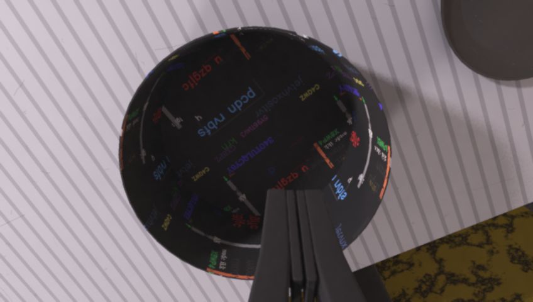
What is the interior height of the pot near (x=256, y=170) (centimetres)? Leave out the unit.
9.3

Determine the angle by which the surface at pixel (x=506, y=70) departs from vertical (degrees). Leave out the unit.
66

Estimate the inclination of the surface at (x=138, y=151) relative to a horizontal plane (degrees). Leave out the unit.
89

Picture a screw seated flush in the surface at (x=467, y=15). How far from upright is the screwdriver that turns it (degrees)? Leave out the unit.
0

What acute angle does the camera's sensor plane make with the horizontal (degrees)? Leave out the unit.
20

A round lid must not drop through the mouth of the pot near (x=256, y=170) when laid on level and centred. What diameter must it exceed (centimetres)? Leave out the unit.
18.9

